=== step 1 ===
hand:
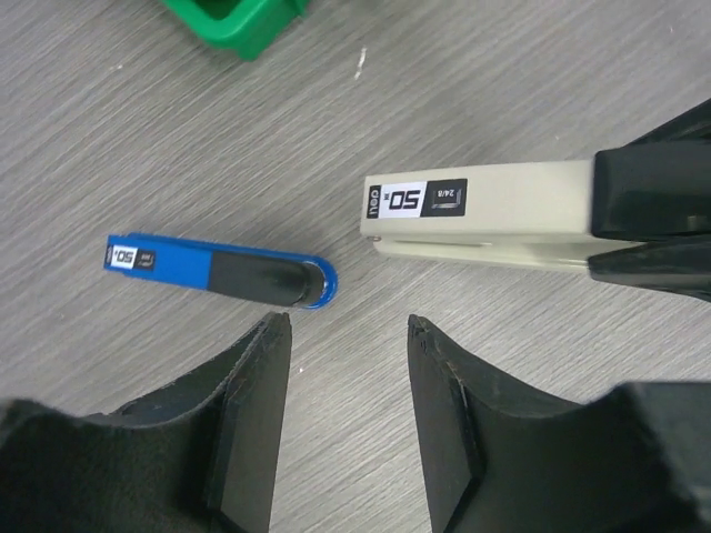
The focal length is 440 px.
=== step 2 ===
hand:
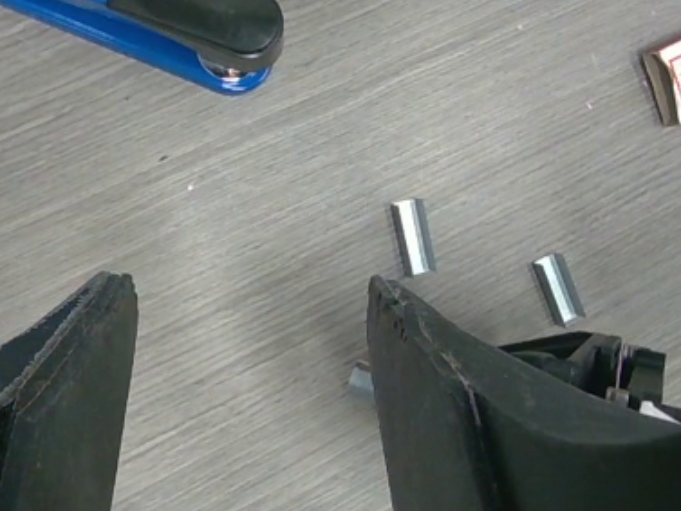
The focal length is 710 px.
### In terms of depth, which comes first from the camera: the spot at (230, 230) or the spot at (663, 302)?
The spot at (230, 230).

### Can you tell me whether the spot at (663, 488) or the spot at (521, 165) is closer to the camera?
The spot at (663, 488).

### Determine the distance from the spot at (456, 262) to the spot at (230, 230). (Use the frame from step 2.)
About 111 mm.

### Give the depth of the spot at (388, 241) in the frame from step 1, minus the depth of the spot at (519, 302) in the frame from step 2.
-180 mm.

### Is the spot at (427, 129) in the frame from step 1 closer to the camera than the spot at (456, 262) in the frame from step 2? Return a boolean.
True

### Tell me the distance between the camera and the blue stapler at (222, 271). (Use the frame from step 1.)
About 256 mm.

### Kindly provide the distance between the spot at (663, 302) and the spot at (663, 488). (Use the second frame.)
About 371 mm.

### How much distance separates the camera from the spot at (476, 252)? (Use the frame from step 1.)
About 166 mm.

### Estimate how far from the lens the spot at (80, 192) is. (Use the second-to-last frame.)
About 316 mm.

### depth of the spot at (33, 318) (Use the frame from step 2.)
About 293 mm.

